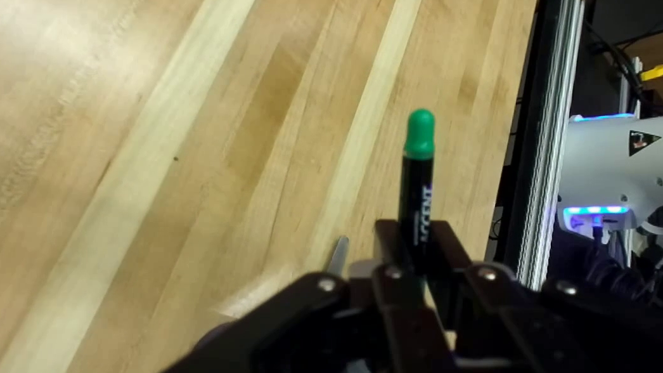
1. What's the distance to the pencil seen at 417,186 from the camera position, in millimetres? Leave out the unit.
149
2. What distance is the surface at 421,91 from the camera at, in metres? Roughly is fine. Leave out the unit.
0.41
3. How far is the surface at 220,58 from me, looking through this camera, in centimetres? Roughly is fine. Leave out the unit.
28
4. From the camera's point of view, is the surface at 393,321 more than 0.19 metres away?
no
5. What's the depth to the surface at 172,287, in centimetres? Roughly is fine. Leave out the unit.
25
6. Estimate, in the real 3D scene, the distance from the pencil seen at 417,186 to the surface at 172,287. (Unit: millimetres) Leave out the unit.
161
